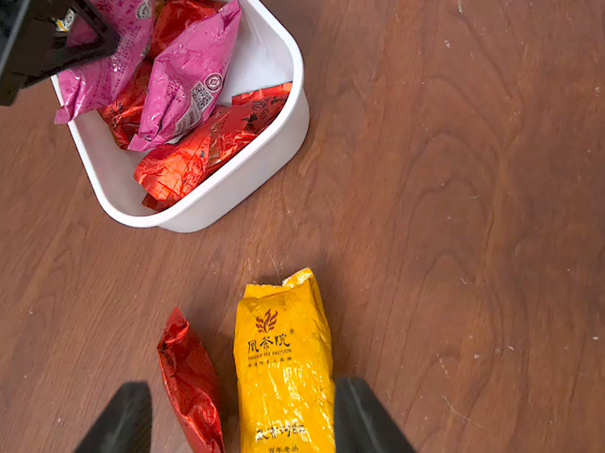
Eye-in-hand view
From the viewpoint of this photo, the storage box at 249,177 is 276mm away.
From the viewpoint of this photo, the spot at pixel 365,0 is 328mm away.
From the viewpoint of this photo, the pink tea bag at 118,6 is 273mm away.
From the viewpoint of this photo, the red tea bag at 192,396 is 239mm away.
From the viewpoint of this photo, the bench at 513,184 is 266mm away.
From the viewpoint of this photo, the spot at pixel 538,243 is 256mm away.
